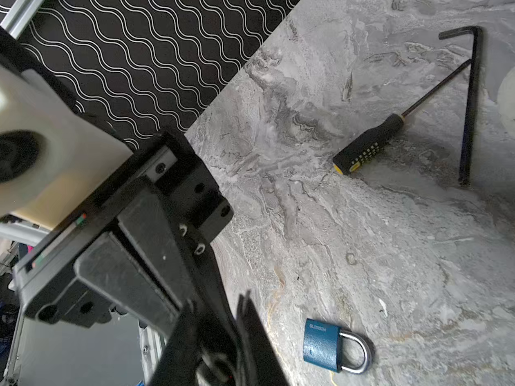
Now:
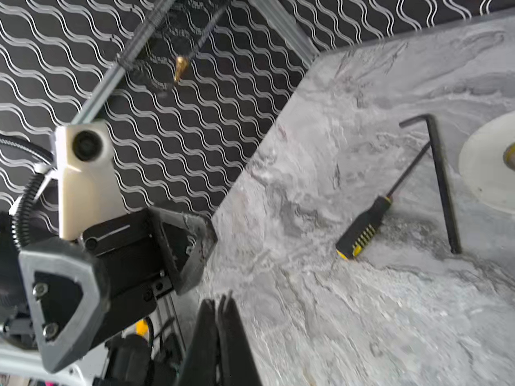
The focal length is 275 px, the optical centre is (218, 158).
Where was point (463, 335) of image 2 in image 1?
[445, 259]
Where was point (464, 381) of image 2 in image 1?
[433, 297]
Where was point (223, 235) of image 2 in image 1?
[211, 134]
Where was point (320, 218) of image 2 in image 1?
[320, 129]
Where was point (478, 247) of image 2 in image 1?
[489, 180]
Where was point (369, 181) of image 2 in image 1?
[385, 96]
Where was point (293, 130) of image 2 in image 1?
[306, 29]
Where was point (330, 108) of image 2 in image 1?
[358, 6]
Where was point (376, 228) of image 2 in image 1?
[381, 148]
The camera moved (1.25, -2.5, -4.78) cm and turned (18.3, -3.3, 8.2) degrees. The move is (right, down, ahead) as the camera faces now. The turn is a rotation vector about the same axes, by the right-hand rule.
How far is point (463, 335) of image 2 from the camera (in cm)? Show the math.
Same point in image 1: (445, 259)
Lens distortion: small, but non-square pixels can throw off triangulation
Depth ≈ 25.4 cm
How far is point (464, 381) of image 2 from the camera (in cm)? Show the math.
Same point in image 1: (433, 297)
Lens distortion: small, but non-square pixels can throw off triangulation
Depth ≈ 23.9 cm
